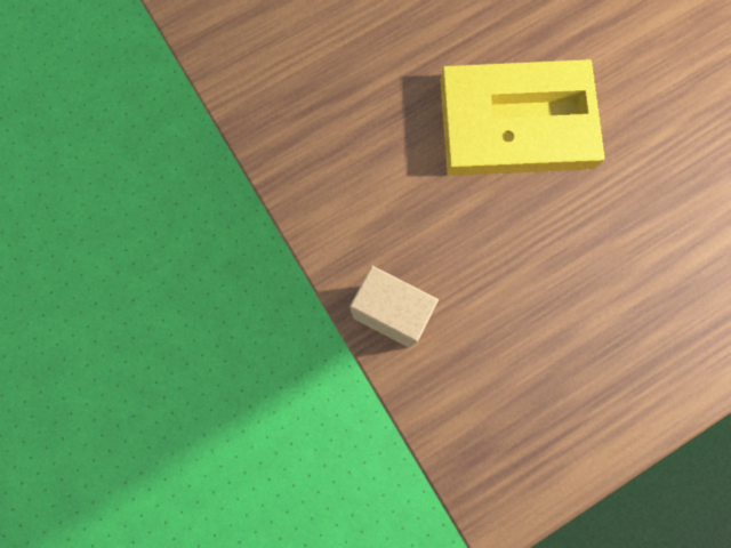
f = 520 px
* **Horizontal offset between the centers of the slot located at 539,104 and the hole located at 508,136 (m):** 0.030
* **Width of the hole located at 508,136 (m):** 0.008
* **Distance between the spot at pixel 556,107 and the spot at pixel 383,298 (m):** 0.186
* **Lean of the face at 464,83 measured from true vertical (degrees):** 90
